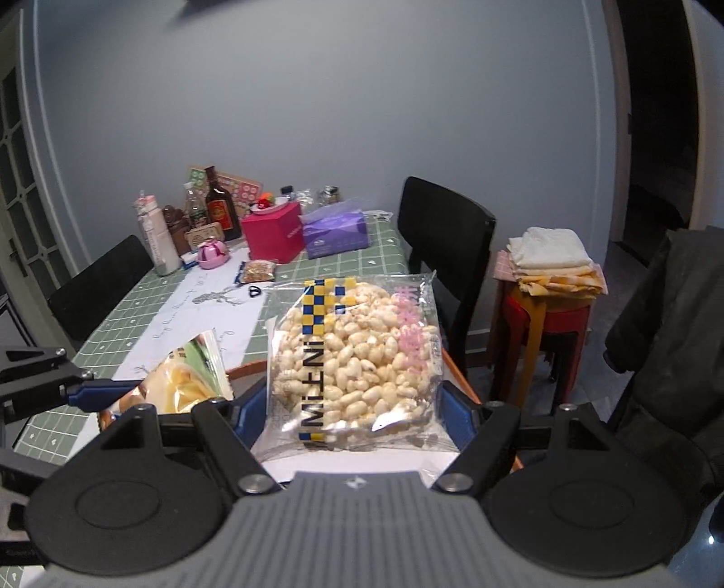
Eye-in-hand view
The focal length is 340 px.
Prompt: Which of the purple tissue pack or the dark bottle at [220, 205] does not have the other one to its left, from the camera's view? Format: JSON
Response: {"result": "the dark bottle"}

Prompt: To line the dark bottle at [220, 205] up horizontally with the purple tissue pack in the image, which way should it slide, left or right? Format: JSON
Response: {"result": "right"}

